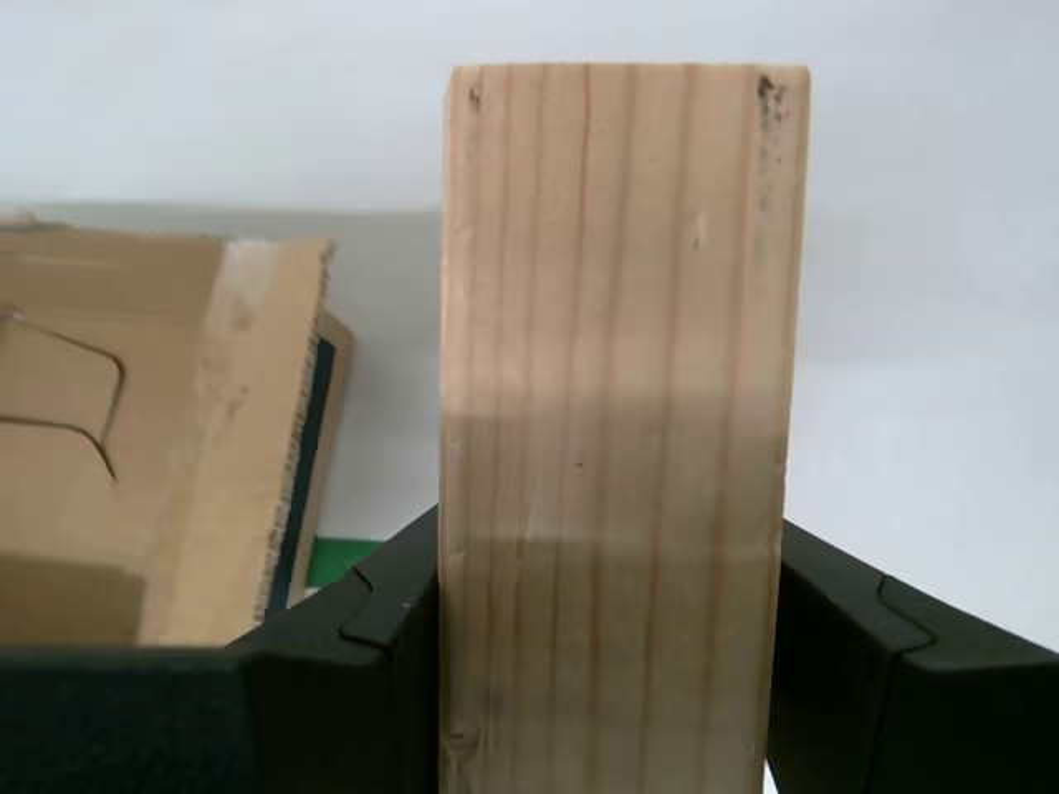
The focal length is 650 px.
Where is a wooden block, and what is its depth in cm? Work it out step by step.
Location: (622, 199)
Endpoints: (443, 426), (786, 433)
Apparent size = √((786 − 443)² + (433 − 426)²) = 343 px
Physical size ≈ 3.8 cm
Depth = focal length × physical size ÷ apparent size = 650 × 3.8 ÷ 343 = 7.2 cm
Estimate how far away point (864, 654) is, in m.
0.062
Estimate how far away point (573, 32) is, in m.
0.395
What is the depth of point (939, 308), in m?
0.323
